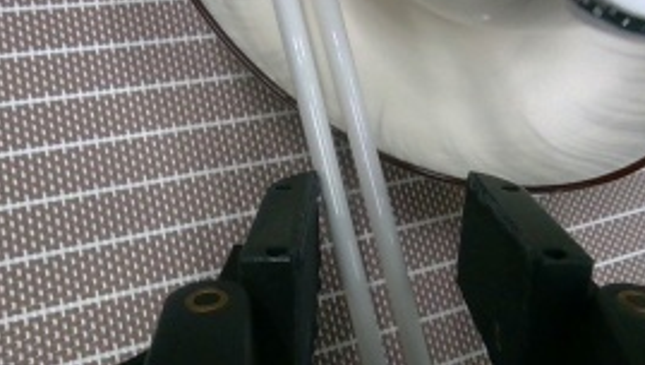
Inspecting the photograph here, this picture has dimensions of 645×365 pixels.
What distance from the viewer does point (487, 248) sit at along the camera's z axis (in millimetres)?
90

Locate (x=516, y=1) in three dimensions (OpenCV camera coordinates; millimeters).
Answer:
(40, -37, 106)

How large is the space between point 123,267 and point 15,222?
2.6 cm

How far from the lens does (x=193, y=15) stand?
0.146 meters

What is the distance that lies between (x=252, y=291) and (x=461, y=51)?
4.48 inches

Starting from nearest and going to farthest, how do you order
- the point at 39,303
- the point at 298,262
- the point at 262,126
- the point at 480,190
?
the point at 298,262, the point at 480,190, the point at 39,303, the point at 262,126

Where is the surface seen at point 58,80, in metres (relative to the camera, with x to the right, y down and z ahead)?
(-0.066, -0.025, 0.133)

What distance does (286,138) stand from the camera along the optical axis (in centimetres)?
14.3

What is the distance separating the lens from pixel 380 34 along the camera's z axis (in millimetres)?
152

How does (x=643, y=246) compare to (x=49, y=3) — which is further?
(x=643, y=246)

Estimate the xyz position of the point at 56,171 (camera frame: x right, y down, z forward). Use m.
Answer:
(-0.064, -0.003, 0.127)

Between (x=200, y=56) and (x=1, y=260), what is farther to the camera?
(x=200, y=56)

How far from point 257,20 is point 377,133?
0.042m

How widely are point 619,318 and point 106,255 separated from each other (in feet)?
0.351

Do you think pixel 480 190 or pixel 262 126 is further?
pixel 262 126

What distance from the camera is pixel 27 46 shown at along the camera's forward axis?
13.3 cm

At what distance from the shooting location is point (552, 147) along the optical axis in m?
0.143

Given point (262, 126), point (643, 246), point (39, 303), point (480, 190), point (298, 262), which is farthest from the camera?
point (643, 246)

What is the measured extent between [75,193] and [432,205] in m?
0.093

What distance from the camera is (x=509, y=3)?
0.350ft

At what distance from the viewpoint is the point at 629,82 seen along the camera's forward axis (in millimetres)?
156

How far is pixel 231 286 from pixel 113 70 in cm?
8.9

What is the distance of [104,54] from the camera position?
0.449ft
